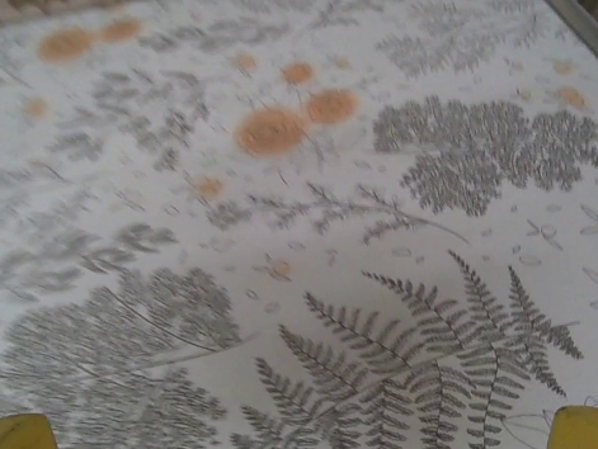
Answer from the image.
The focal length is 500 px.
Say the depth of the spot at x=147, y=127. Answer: 0.304 m
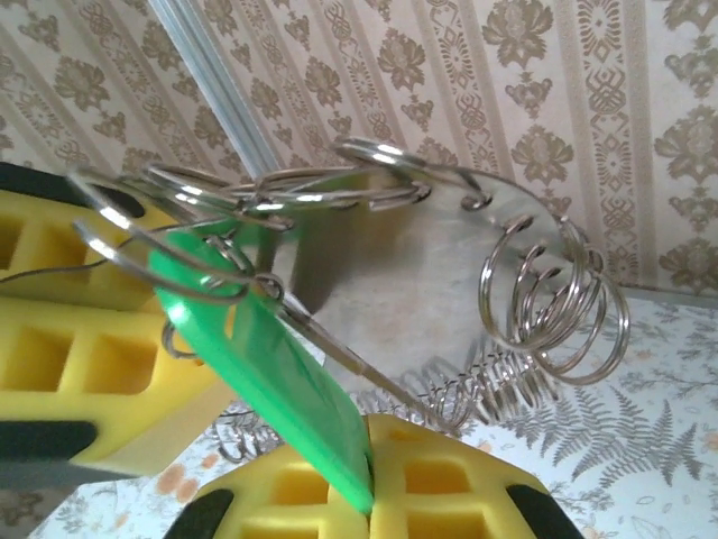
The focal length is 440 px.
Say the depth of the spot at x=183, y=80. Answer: 0.701 m
